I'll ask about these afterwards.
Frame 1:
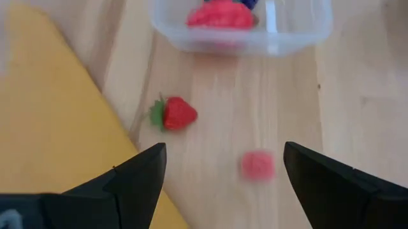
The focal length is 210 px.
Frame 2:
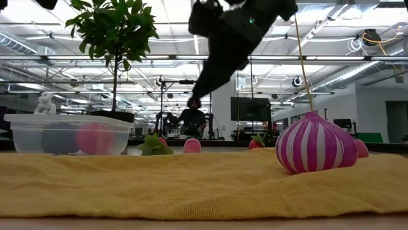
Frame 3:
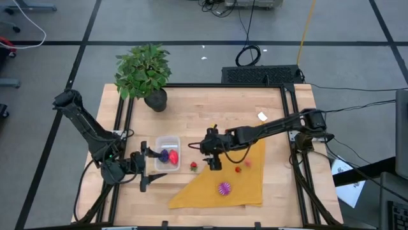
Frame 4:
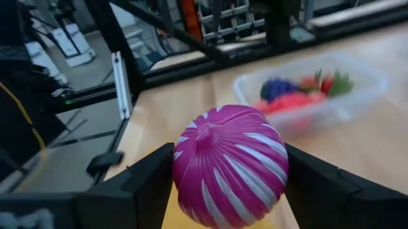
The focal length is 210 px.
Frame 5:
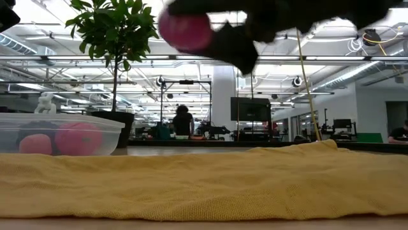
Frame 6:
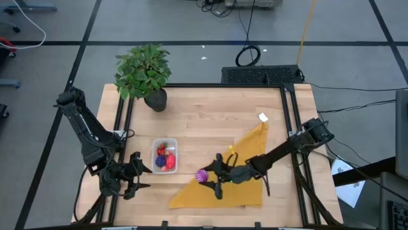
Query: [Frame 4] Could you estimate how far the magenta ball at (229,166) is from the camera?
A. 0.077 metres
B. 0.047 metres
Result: A
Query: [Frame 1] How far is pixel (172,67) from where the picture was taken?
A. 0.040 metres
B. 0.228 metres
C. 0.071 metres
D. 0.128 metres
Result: B
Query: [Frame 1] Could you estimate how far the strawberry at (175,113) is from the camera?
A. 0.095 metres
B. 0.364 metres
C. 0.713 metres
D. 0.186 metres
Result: D
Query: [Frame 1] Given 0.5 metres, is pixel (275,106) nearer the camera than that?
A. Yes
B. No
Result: A
